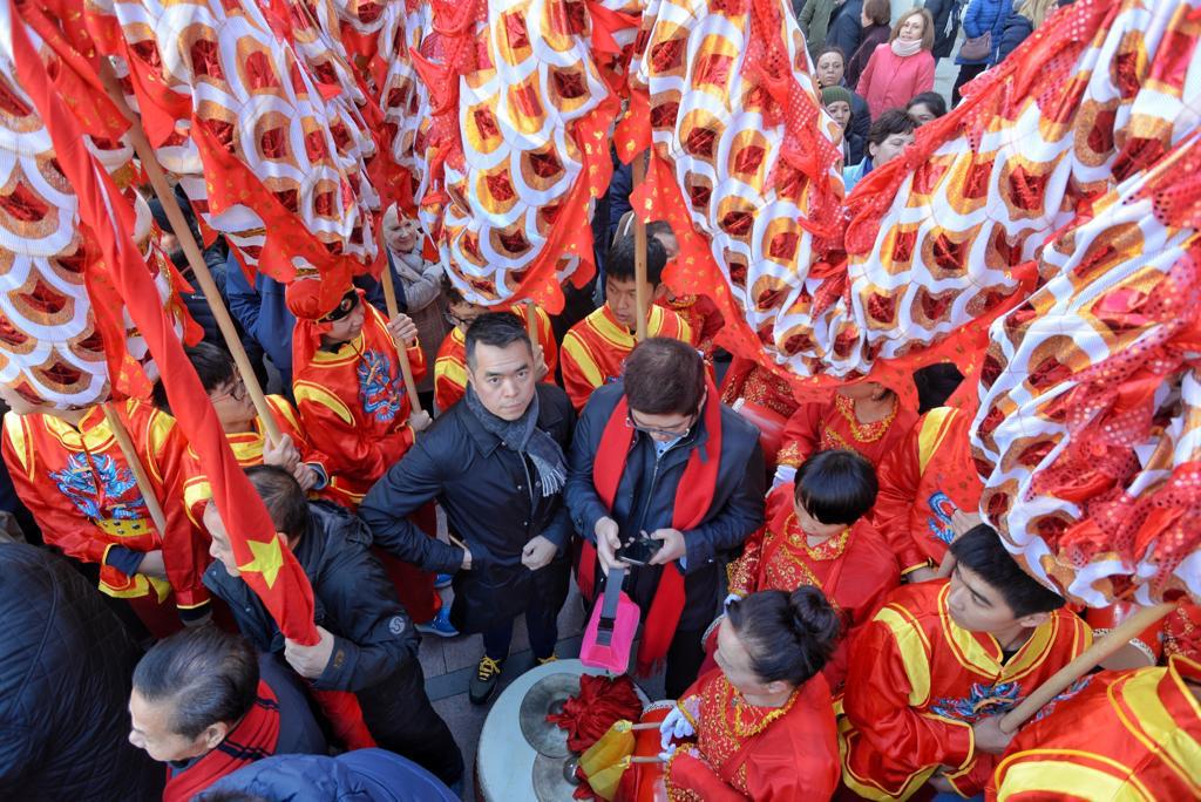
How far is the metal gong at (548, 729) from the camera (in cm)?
252.9
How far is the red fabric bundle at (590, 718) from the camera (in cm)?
239.8
